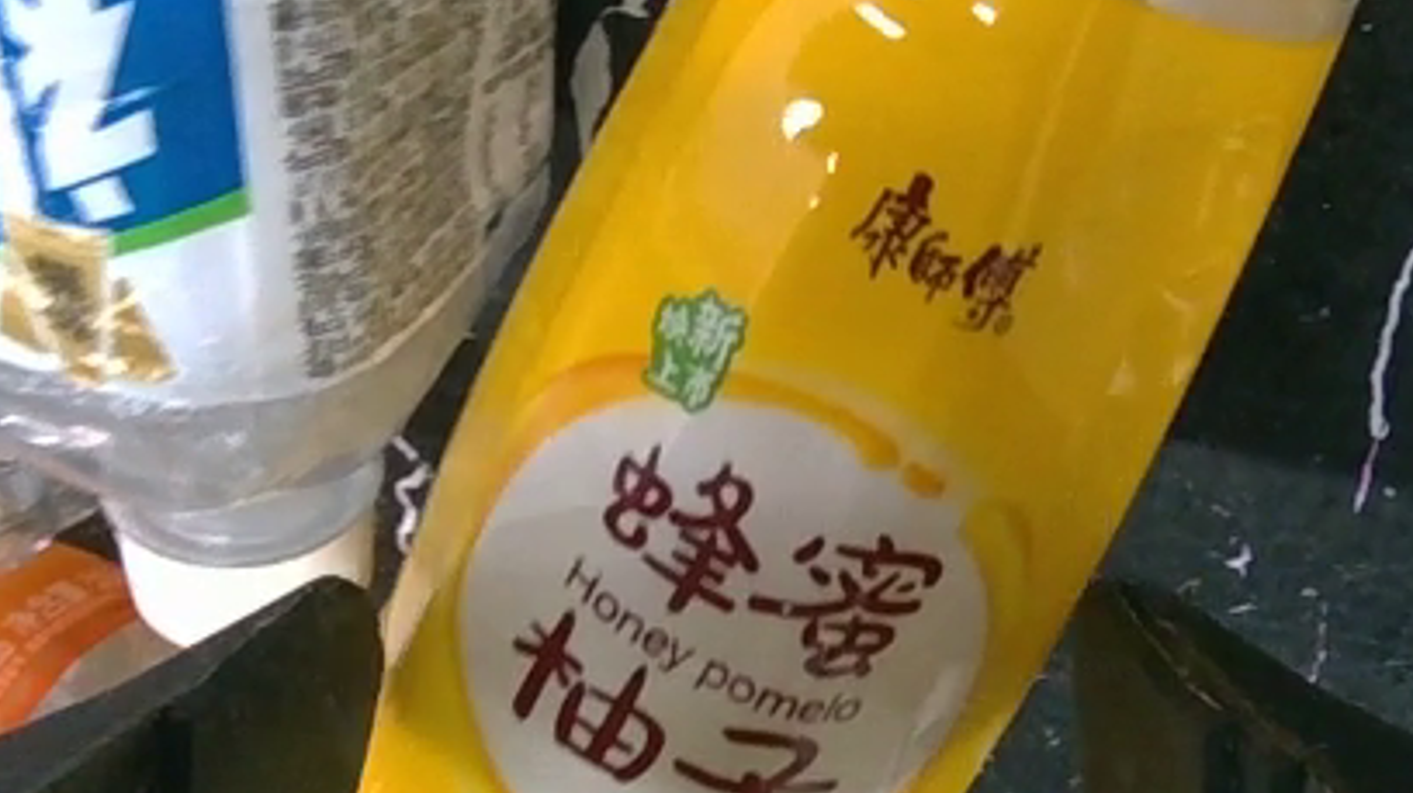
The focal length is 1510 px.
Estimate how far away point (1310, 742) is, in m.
0.098
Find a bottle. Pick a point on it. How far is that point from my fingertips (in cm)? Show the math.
Where the fingertips would meet: pixel (718, 611), depth ≈ 14.9 cm
Bottle: pixel (877, 285), depth ≈ 10.8 cm
Ahead = object depth - fingertip depth = 10.8 - 14.9 = -4.1 cm
Right of the fingertips ≈ 1.4 cm
Down from the fingertips ≈ -2.8 cm
Straight-line distance = √(ahead² + right² + down²) = √((-4.1)² + 1.4² + (-2.8)²) = 5.2 cm
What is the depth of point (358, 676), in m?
0.144
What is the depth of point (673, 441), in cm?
11.8
